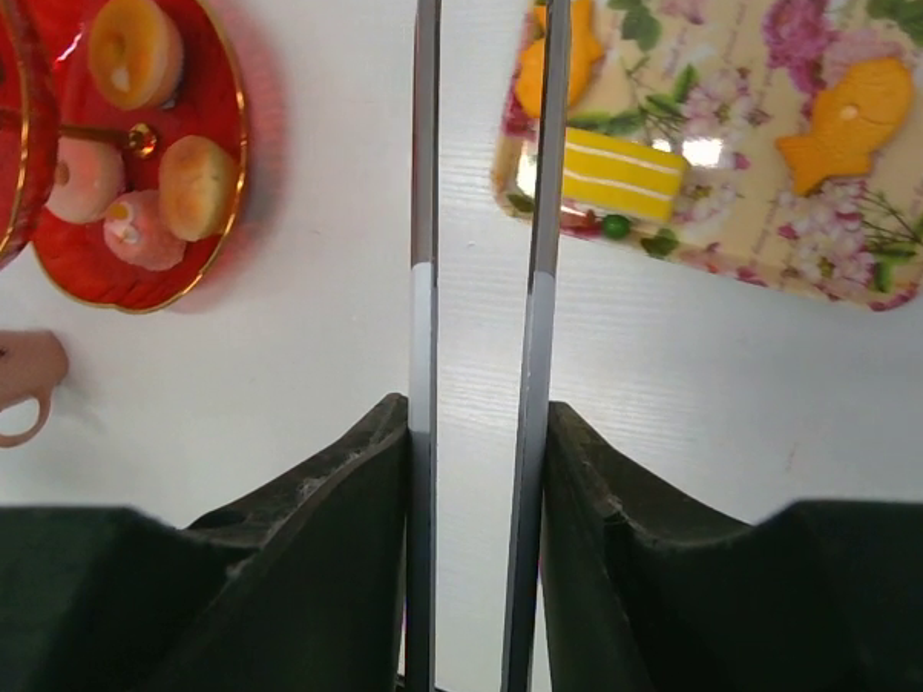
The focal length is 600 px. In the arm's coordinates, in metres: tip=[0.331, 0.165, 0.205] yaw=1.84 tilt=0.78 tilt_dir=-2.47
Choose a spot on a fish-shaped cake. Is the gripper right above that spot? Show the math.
Fish-shaped cake: pixel (856, 115)
Where the gripper would land: (608, 314)
Error right in the image ≈ 0.106 m
Error up in the image ≈ 0.095 m
Image right, in the arm's axes = (cos(yaw), sin(yaw)) = (cos(1.84), sin(1.84)) = (-0.266, 0.964)
Image up, in the arm's axes = (-sin(yaw), cos(yaw)) = (-0.964, -0.266)
Move = error right · image right + error up · image up = 0.106 · (-0.266, 0.964) + 0.095 · (-0.964, -0.266) = (-0.120, 0.077) m
Target = tip + move = (0.331, 0.165) + (-0.120, 0.077) = (0.211, 0.242) m
Distance to move = √((-0.120)² + 0.077²) = 0.143 m
Lined up (within 0.02 m)? 0.143 ≥ 0.02, so no
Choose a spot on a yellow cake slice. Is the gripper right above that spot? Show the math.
Yellow cake slice: pixel (632, 178)
Where the gripper would land: (608, 314)
Error right in the image ≈ 0.014 m
Error up in the image ≈ 0.069 m
Image right, in the arm's axes = (cos(yaw), sin(yaw)) = (cos(1.84), sin(1.84)) = (-0.266, 0.964)
Image up, in the arm's axes = (-sin(yaw), cos(yaw)) = (-0.964, -0.266)
Move = error right · image right + error up · image up = 0.014 · (-0.266, 0.964) + 0.069 · (-0.964, -0.266) = (-0.070, -0.005) m
Target = tip + move = (0.331, 0.165) + (-0.070, -0.005) = (0.261, 0.160) m
Distance to move = √((-0.070)² + (-0.005)²) = 0.070 m
Lined up (within 0.02 m)? 0.070 ≥ 0.02, so no
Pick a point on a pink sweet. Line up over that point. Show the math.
Pink sweet: pixel (138, 238)
Where the gripper would land: (608, 314)
Error right in the image ≈ -0.306 m
Error up in the image ≈ 0.038 m
Image right, in the arm's axes = (cos(yaw), sin(yaw)) = (cos(1.84), sin(1.84)) = (-0.266, 0.964)
Image up, in the arm's axes = (-sin(yaw), cos(yaw)) = (-0.964, -0.266)
Move = error right · image right + error up · image up = -0.306 · (-0.266, 0.964) + 0.038 · (-0.964, -0.266) = (0.045, -0.305) m
Target = tip + move = (0.331, 0.165) + (0.045, -0.305) = (0.376, -0.140) m
Distance to move = √(0.045² + (-0.305)²) = 0.308 m
Lined up before moving (within 0.02 m)? 0.308 ≥ 0.02, so no
